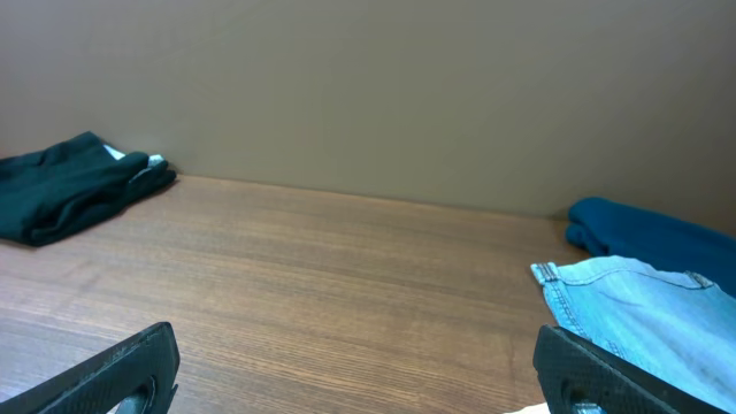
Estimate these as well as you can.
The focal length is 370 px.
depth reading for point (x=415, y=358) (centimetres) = 33.2
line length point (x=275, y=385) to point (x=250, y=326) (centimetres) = 7.6
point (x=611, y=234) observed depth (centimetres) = 47.7
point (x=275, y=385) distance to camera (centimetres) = 30.0
